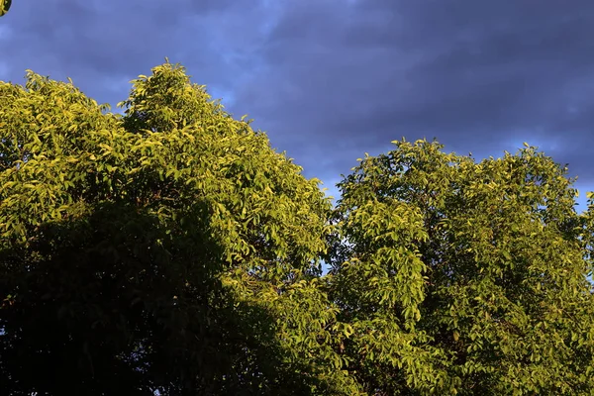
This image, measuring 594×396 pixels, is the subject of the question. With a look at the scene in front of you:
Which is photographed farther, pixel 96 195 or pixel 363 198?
pixel 363 198

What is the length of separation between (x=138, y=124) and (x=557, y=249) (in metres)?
10.7

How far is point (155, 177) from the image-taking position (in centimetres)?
1125

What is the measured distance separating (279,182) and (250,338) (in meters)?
4.17

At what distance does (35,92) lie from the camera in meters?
14.5

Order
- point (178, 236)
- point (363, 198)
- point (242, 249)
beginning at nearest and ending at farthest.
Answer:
point (178, 236)
point (242, 249)
point (363, 198)

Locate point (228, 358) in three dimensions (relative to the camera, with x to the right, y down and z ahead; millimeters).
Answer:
(-1143, 2672, 10266)

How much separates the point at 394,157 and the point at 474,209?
9.36 ft

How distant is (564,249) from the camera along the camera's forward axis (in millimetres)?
15250

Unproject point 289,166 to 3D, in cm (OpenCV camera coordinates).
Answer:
(-20, -83, 1644)

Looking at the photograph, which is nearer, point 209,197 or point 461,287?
point 209,197

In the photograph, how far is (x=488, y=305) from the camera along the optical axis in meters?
14.2

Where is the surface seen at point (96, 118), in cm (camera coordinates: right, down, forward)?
(-396, -157, 1220)

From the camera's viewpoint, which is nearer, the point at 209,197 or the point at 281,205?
the point at 209,197

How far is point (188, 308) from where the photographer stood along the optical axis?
32.7ft

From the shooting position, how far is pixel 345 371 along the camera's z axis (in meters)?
13.6

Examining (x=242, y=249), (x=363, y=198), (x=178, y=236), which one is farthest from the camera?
(x=363, y=198)

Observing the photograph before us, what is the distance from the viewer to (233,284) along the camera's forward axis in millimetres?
12438

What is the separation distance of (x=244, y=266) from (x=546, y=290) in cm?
725

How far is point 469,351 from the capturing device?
14.1 m

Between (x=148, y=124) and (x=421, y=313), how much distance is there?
26.7 ft

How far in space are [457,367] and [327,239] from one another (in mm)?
5240

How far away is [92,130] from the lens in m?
11.9
